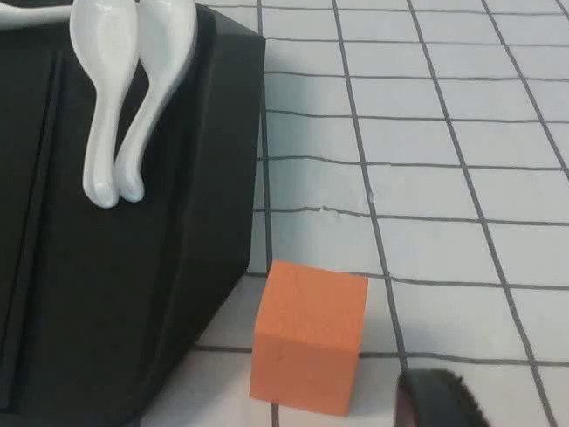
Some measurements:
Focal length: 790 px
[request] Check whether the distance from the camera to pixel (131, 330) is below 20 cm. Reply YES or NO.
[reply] NO.
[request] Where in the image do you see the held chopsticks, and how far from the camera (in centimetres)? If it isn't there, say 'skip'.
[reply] skip
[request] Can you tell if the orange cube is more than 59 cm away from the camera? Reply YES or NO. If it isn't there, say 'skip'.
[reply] NO.
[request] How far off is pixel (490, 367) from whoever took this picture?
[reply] 32.7 cm.
